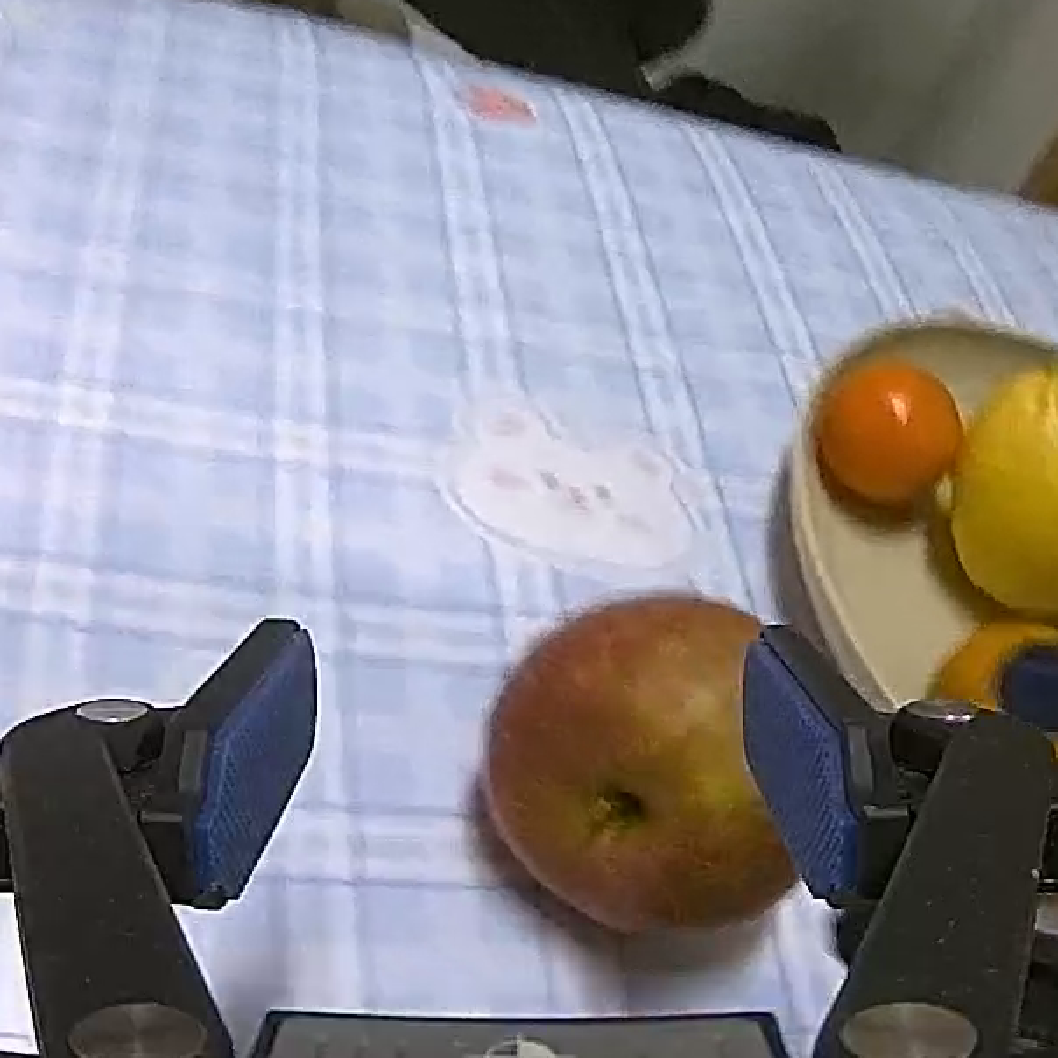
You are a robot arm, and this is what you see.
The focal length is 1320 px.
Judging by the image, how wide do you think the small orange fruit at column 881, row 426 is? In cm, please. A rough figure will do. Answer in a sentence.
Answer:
Edge to edge, the small orange fruit at column 881, row 426 spans 4 cm.
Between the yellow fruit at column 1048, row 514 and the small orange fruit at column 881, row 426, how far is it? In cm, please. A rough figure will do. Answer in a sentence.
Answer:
The Euclidean distance from the small orange fruit at column 881, row 426 to the yellow fruit at column 1048, row 514 measures 5 cm.
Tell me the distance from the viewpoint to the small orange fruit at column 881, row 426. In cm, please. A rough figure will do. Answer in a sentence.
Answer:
In camera coordinates, the small orange fruit at column 881, row 426 has a depth of 31 cm.
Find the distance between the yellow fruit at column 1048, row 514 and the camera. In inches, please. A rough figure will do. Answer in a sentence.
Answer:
Relative to the camera, the yellow fruit at column 1048, row 514 sits at a depth of 11 in.
